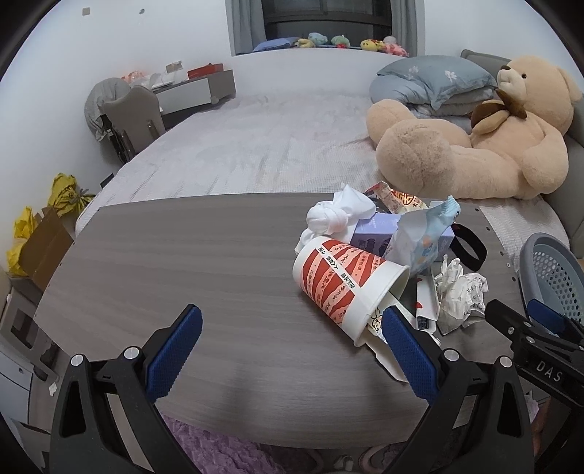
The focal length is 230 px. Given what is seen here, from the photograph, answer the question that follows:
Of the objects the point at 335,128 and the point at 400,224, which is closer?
the point at 400,224

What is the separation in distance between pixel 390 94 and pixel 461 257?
40.35 inches

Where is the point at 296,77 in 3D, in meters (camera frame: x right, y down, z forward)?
(0.031, -1.238, 1.327)

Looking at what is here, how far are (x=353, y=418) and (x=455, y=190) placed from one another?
0.498m

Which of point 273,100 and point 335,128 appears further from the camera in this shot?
point 273,100

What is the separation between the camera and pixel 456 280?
0.164 meters

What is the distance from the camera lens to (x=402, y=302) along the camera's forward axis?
19.2 centimetres

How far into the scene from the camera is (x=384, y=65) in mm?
1141

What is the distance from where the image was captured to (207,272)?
0.777ft

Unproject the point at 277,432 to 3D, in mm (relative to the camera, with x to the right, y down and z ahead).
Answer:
(-11, 144, 125)

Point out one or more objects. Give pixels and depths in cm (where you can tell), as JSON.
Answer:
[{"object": "grey-blue perforated basket", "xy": [551, 266]}, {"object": "bed", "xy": [263, 153], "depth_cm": 65.6}, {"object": "grey wood table", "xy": [183, 263], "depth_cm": 24.8}, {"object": "chair", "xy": [128, 117], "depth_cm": 95.1}, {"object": "knotted white cloth", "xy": [339, 215], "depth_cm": 18.8}, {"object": "tipped red-striped paper cup", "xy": [347, 284], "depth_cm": 15.0}]

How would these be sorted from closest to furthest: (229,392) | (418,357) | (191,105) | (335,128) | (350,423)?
1. (418,357)
2. (350,423)
3. (229,392)
4. (335,128)
5. (191,105)

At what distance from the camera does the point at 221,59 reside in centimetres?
122.4

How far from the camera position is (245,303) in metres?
0.209

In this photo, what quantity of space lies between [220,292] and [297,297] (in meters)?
0.079

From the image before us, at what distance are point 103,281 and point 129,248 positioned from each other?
6.5 cm

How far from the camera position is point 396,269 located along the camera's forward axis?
14.3 centimetres

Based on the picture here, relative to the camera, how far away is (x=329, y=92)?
4.562 feet
